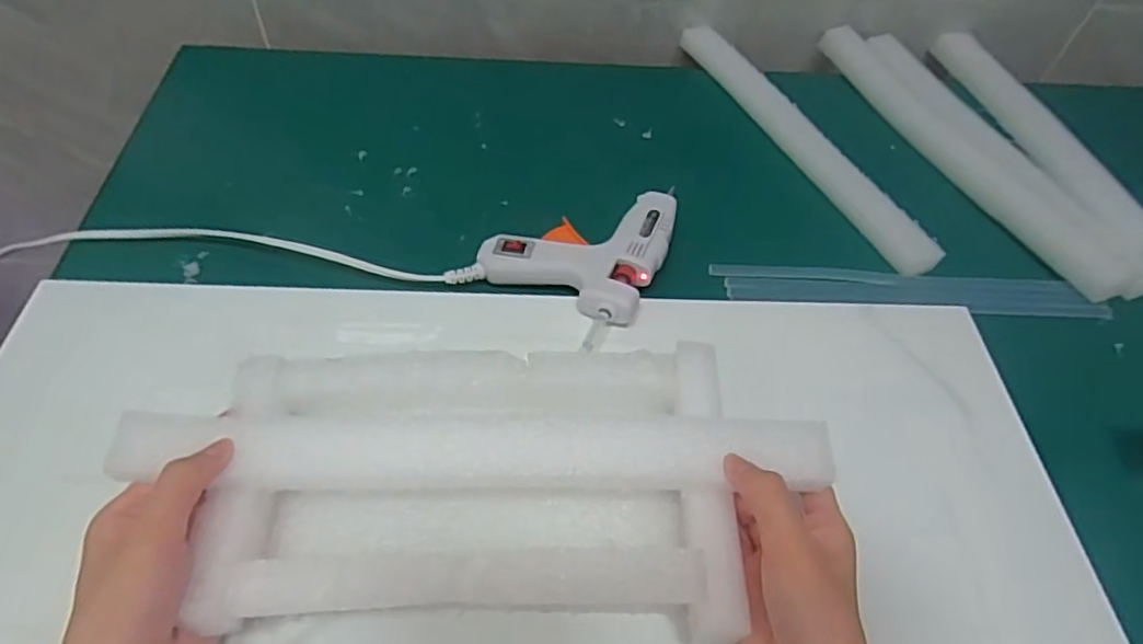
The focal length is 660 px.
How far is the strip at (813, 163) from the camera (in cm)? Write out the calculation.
Opposite edges: (687, 28), (931, 269)
Physical size: about 28.3 cm
Size in pixels = sqrt((931 - 687)^2 + (269 - 28)^2) = 343 px
Depth = focal length * physical size / size in pixels = 660 * 28.3 / 343 = 54.5 cm
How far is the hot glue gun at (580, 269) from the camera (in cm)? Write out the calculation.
Opposite edges: (444, 275), (677, 208)
Physical size: about 16.5 cm
Size in pixels = sqrt((677 - 444)^2 + (275 - 208)^2) = 242 px
Depth = focal length * physical size / size in pixels = 660 * 16.5 / 242 = 45.0 cm
